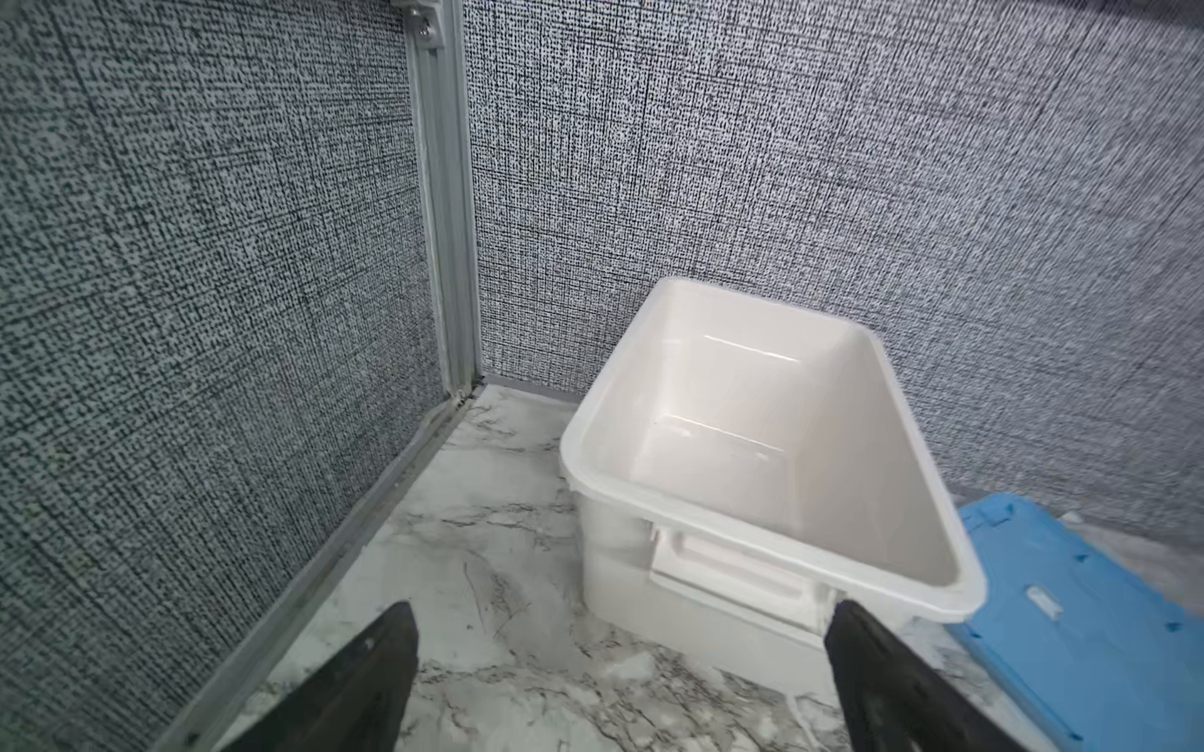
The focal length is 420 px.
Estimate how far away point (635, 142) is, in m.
0.45
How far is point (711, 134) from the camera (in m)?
0.43
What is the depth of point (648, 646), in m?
0.34
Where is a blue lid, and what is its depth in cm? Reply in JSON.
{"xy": [1093, 651], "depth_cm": 37.8}
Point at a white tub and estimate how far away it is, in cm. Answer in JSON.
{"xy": [750, 471], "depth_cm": 51.3}
